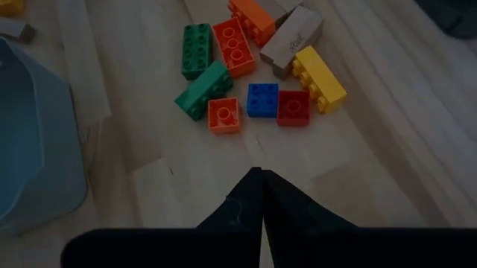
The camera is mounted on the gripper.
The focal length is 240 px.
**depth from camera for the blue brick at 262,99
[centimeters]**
25.3 cm

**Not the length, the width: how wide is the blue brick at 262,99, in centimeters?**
3.1 cm

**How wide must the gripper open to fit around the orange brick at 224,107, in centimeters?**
3.2 cm

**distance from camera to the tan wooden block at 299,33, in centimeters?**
26.4 cm

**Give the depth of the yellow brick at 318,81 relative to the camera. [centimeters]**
23.6 cm

